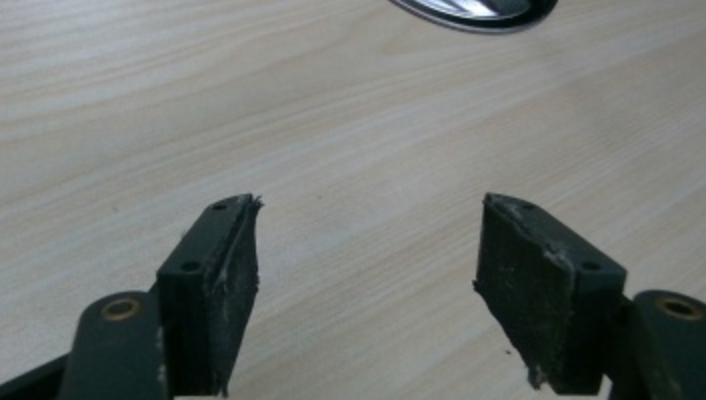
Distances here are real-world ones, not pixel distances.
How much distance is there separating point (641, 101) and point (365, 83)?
0.548 feet

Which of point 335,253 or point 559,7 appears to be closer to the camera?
point 335,253

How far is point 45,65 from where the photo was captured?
0.167 m

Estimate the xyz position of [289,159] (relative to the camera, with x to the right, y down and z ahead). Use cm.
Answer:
(-2.7, -1.7, 17.9)

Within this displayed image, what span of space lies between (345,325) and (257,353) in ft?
0.106

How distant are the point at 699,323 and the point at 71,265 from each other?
0.163 m

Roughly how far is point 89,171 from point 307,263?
0.087 meters

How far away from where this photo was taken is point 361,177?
0.185 metres

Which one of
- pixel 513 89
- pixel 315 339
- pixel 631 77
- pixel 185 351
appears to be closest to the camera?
pixel 185 351

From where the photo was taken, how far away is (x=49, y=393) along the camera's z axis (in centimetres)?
6.2

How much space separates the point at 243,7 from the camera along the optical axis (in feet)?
0.675

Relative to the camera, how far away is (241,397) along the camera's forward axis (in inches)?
5.47

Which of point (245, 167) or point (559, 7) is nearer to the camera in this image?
point (245, 167)

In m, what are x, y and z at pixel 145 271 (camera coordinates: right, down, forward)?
(-0.072, 0.024, 0.146)

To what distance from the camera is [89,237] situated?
0.478 feet

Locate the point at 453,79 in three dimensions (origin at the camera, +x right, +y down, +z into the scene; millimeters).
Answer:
(51, -62, 222)

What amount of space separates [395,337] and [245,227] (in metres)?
0.090

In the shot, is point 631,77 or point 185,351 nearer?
point 185,351

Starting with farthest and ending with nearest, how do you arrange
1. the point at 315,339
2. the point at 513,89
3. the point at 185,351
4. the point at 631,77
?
the point at 631,77
the point at 513,89
the point at 315,339
the point at 185,351

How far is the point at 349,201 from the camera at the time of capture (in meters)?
0.178

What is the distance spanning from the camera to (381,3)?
0.762 ft

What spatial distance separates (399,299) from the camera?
0.548 feet

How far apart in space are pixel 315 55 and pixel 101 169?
0.350 feet
